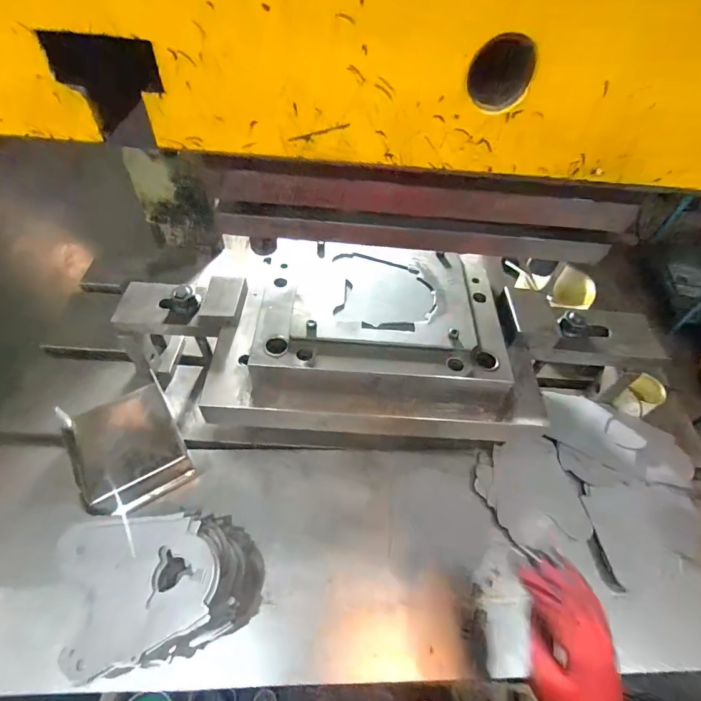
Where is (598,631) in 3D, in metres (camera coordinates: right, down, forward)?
(0.210, 0.239, 0.341)

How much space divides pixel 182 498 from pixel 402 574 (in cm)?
32.0

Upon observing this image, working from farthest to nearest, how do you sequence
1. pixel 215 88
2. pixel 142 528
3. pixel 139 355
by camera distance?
pixel 139 355, pixel 142 528, pixel 215 88

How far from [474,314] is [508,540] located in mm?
306

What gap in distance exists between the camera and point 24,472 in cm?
57.4

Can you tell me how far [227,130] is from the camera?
169 mm

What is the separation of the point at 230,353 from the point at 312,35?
0.432m

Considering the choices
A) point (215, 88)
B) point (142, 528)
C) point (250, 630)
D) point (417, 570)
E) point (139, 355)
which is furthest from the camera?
point (139, 355)

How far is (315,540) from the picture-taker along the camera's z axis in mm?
539

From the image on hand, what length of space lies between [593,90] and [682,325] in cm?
226.0

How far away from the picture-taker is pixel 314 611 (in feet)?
1.608

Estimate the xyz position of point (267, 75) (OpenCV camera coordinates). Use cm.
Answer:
(-3.2, -10.5, 15.3)

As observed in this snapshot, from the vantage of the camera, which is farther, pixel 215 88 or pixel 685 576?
pixel 685 576

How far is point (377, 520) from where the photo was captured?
55.8cm

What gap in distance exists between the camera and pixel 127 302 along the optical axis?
0.590 metres

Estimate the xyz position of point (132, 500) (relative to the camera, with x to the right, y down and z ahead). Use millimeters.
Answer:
(-283, 196, 522)

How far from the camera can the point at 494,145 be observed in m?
0.172

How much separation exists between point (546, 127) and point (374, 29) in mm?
79

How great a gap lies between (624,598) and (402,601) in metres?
0.283

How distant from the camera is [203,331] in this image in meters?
0.570

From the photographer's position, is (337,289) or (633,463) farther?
(633,463)

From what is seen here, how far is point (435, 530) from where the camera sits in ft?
1.814

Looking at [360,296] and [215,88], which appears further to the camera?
[360,296]
